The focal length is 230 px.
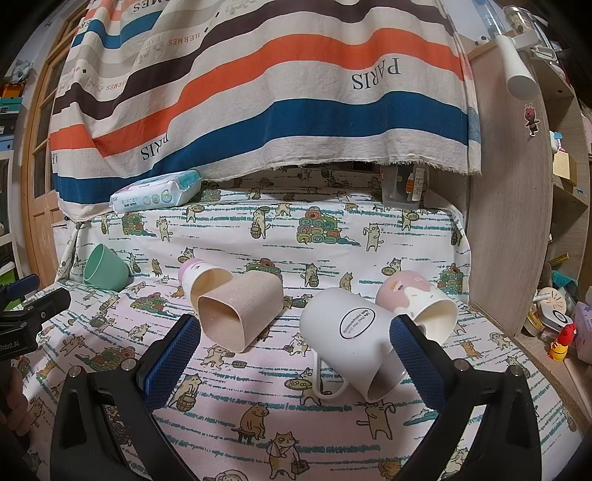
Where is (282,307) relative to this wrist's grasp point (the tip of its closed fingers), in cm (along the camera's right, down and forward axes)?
(-2.1, 4.9, 20.0)

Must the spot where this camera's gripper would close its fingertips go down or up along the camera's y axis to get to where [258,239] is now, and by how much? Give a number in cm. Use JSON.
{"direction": "up", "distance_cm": 5.5}

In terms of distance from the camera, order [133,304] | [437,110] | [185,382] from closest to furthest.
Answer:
[185,382]
[437,110]
[133,304]

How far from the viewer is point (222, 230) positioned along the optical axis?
39.4 centimetres

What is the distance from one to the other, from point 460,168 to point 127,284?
71.0cm

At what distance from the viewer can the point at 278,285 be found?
31.0 centimetres

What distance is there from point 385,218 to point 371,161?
109 mm

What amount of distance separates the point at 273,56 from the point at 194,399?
0.503 metres

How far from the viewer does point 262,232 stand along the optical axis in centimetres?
39.0

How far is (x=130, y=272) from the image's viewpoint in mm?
432

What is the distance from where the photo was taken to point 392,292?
258 mm

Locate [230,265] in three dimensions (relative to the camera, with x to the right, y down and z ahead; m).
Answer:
(-0.126, 0.030, 0.422)

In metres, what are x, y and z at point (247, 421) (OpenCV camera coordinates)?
(-0.043, 0.150, 0.153)

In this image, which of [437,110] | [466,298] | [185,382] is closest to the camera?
[185,382]

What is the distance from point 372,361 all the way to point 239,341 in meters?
0.175

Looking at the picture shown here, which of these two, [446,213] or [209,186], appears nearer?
[446,213]

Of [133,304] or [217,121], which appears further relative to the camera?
[217,121]

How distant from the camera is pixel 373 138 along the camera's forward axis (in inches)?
14.05

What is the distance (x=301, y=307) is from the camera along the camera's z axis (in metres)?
0.357

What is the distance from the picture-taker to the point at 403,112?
0.899 ft

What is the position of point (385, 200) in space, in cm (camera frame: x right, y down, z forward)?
(16.7, -9.1, 39.4)

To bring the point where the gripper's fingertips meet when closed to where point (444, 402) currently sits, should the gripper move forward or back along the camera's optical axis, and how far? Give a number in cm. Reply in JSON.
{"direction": "back", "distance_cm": 7.7}

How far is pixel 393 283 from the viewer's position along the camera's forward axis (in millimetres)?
269

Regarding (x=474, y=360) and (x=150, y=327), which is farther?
(x=150, y=327)

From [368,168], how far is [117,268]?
634 millimetres

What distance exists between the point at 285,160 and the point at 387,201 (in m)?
0.199

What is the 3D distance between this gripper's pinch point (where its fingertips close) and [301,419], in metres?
0.116
